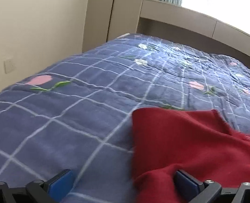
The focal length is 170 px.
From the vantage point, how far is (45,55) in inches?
48.42

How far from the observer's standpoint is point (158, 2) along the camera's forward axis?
1.39m

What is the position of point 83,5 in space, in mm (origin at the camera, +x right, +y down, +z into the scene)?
(-393, -959, 1484)

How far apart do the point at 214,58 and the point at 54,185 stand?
3.594ft

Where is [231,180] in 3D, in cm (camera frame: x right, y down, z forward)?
(10.3, 7.1, 12.9)

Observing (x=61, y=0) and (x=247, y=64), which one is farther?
(x=247, y=64)

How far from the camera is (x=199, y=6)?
5.528ft

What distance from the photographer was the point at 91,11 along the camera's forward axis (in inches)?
61.33

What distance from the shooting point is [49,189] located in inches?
3.62

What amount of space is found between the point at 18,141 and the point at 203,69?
625 millimetres

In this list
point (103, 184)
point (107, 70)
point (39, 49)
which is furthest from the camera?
point (39, 49)

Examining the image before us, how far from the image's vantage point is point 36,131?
0.17 meters

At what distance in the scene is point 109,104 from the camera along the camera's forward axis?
0.24 meters

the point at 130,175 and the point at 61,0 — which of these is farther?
the point at 61,0

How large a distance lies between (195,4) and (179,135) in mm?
2084

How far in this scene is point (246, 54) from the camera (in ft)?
4.29

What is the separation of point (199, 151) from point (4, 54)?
3.648 ft

